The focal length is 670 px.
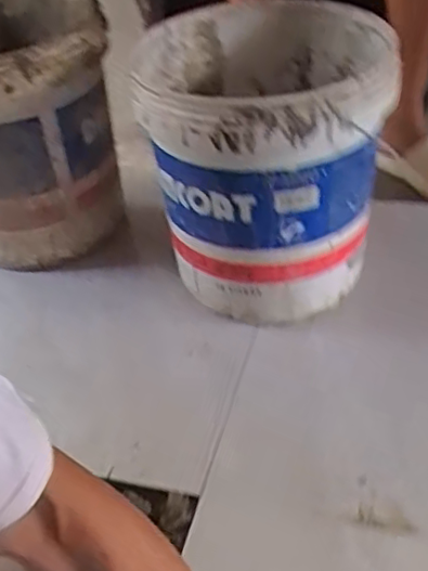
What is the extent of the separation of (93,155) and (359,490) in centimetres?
60.1

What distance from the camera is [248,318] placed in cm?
88.8

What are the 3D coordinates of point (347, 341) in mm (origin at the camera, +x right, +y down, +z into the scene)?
(175, 74, 876)

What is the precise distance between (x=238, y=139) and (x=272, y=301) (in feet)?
0.766

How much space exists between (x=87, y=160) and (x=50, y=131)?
8.7 centimetres

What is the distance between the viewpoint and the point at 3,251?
1041 mm

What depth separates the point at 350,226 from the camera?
836mm

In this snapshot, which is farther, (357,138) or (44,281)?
(44,281)

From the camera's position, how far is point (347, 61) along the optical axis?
2.931 feet

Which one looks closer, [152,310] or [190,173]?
[190,173]

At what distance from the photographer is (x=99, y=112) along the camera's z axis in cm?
99.4

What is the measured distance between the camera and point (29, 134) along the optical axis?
2.975ft

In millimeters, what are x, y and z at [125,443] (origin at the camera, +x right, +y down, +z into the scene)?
(-103, 184, 771)

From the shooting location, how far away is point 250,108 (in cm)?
68.5

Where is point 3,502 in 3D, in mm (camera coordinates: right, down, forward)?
(-113, 117, 357)

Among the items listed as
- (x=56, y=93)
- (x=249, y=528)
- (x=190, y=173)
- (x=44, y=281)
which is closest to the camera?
(x=249, y=528)

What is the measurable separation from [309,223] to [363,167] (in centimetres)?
10.0

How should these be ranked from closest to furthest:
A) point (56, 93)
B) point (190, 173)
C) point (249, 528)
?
point (249, 528) < point (190, 173) < point (56, 93)

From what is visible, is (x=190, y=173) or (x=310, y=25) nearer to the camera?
(x=190, y=173)

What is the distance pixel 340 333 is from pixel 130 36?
750mm

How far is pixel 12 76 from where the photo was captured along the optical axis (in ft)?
2.760

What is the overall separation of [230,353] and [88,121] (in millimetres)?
382

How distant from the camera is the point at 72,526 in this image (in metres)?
0.393
